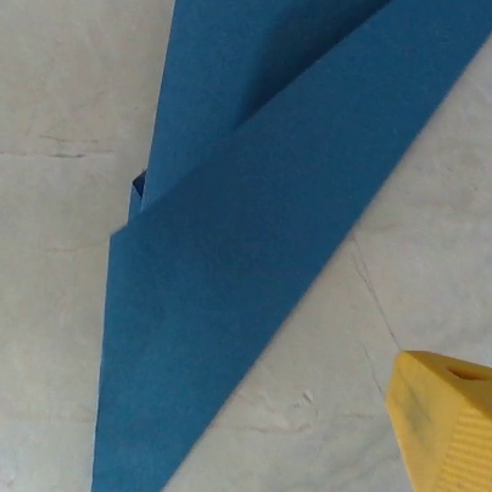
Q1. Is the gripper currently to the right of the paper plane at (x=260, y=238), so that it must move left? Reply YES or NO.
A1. NO

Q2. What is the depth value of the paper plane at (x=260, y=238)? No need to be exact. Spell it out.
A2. Five inches

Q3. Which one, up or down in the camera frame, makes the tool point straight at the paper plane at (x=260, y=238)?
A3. Up

